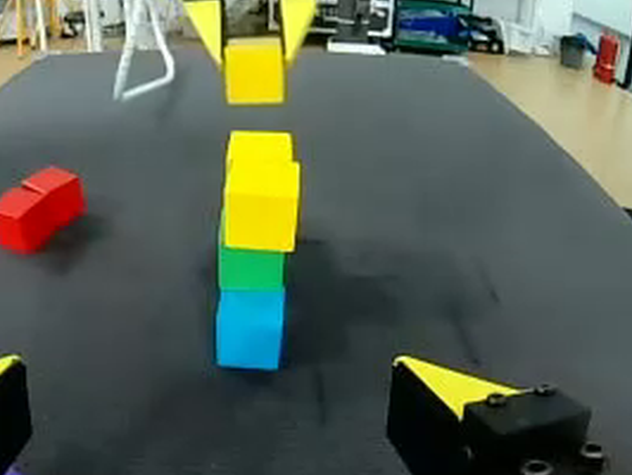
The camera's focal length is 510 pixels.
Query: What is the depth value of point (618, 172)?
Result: 232 cm
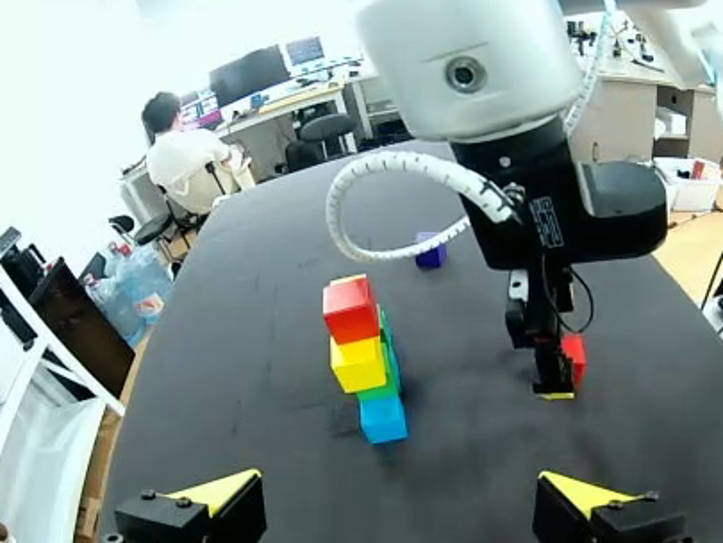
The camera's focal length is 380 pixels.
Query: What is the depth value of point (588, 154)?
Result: 182 cm
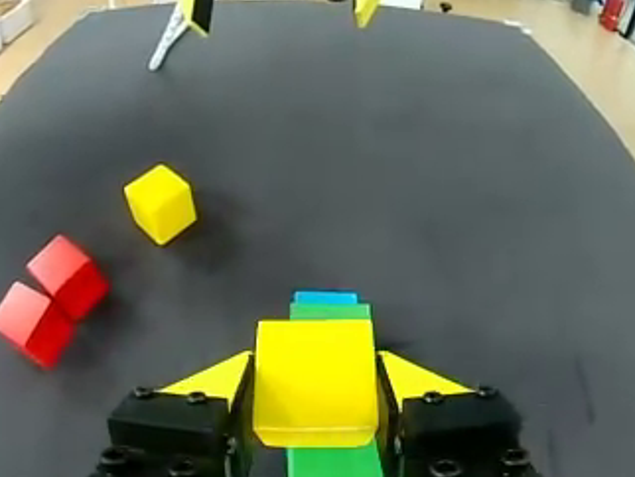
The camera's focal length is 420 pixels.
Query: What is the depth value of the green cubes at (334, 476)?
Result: 12 cm
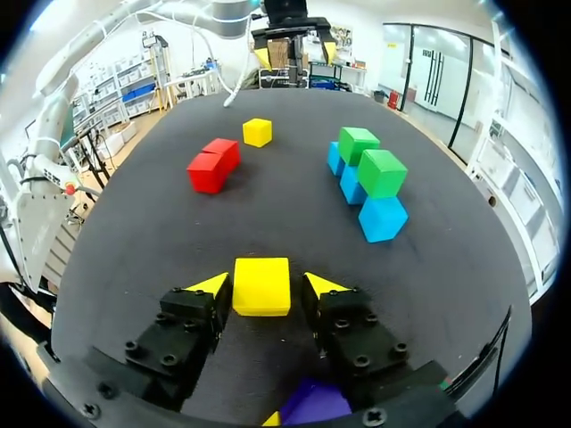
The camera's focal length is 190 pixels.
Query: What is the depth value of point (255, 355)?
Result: 9 cm
